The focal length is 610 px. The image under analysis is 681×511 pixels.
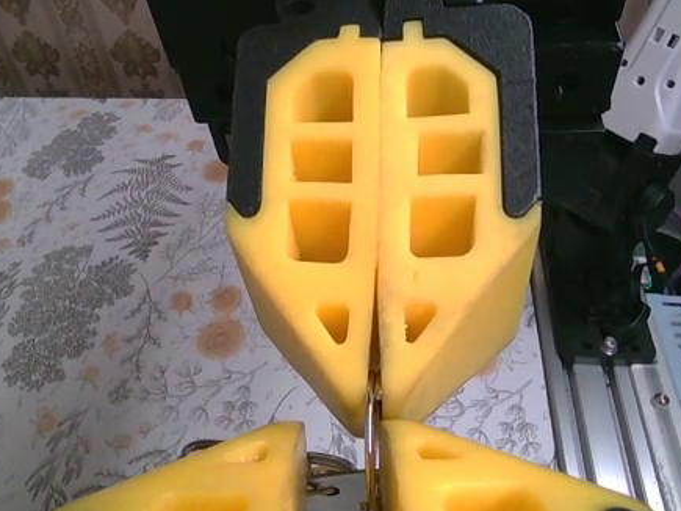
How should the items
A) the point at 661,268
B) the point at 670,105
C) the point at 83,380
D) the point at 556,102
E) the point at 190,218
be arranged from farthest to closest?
the point at 190,218 > the point at 661,268 > the point at 83,380 > the point at 670,105 > the point at 556,102

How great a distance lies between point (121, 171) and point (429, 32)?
23.85 inches

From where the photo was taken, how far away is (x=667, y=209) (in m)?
0.430

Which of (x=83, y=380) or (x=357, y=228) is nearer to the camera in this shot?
(x=357, y=228)

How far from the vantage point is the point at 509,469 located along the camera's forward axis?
0.075 m

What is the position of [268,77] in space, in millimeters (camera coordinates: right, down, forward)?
(-13, -32, 110)

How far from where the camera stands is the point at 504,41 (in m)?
0.106

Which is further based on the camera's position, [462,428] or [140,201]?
[140,201]

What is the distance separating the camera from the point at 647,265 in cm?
55.4

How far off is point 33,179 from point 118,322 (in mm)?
244

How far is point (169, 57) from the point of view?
13.6cm

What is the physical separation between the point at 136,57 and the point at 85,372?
0.466 meters

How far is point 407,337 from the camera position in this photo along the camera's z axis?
0.096 meters

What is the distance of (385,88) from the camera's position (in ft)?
0.345

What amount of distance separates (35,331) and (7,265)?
0.094 metres

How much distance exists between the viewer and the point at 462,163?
4.11 inches

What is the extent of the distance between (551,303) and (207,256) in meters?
0.305

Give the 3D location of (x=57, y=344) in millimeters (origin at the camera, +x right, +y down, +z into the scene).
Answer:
(-236, 73, 506)

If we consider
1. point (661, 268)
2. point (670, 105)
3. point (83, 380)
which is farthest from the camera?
point (661, 268)

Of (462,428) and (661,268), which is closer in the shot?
(462,428)

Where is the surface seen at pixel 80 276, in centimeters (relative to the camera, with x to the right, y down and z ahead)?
(-23.8, 1.9, 55.5)

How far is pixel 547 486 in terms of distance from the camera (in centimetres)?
7.1

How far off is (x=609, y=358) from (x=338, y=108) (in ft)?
1.384
